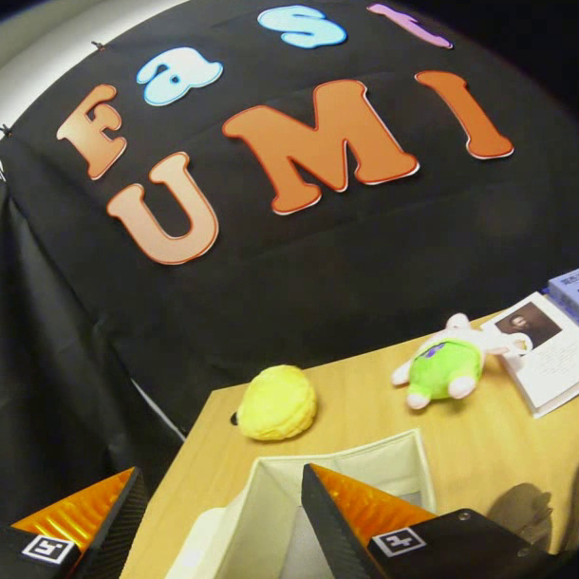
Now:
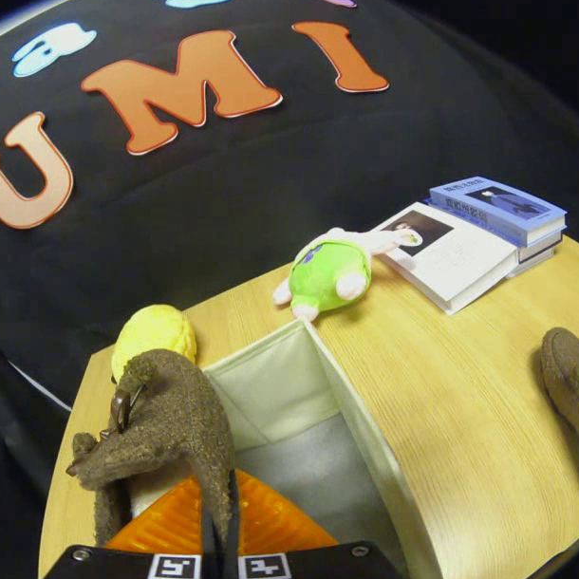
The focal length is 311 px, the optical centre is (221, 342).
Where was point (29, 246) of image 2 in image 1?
[167, 279]
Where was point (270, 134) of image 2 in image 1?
[407, 205]
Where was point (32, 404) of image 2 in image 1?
[142, 419]
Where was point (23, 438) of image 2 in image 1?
[126, 448]
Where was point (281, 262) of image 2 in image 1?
[403, 336]
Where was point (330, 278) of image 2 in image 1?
[446, 376]
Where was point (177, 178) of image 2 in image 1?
[319, 241]
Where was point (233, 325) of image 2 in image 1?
[350, 393]
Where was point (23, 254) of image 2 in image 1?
[160, 285]
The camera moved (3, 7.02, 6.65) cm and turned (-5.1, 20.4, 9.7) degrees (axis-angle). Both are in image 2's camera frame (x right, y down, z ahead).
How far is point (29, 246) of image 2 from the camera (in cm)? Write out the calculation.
Same point in image 1: (167, 279)
Lens distortion: too large to triangulate
Depth ~ 64.5 cm
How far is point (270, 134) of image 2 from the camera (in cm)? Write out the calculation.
Same point in image 1: (407, 205)
Lens distortion: too large to triangulate
Depth ~ 50.9 cm
